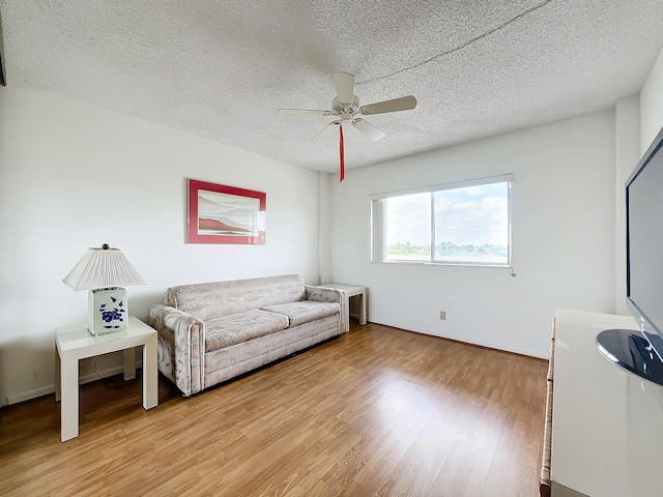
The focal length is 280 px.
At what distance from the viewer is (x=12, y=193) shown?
7.03ft

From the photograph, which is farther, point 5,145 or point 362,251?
point 362,251

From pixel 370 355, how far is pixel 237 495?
6.26ft

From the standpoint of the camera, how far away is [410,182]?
3859 mm

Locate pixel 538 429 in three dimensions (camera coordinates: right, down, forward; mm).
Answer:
(1346, 1177, 1816)

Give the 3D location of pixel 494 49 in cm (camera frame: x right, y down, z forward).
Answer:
(102, -125, 175)

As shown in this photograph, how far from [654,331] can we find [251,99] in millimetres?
2780

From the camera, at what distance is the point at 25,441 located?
1705 mm

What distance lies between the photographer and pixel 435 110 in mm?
2539

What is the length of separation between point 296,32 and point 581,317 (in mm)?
2550

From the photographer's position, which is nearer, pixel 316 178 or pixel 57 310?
pixel 57 310

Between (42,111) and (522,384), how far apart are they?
15.0 feet

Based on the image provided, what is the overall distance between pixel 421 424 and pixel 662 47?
2879 mm

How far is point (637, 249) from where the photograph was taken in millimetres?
1278

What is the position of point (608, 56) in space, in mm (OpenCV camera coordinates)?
(1809, -1255, 1821)

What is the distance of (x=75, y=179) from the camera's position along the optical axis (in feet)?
7.91

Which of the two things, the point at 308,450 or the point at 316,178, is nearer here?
the point at 308,450

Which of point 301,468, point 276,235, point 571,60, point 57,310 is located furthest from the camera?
point 276,235

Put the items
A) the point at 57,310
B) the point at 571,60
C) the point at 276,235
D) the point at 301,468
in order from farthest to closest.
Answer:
the point at 276,235, the point at 57,310, the point at 571,60, the point at 301,468

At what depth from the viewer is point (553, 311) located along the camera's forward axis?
2846 mm

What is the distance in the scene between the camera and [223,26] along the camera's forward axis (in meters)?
1.57

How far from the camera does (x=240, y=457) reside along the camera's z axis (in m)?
1.60

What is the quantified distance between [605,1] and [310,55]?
1.57m
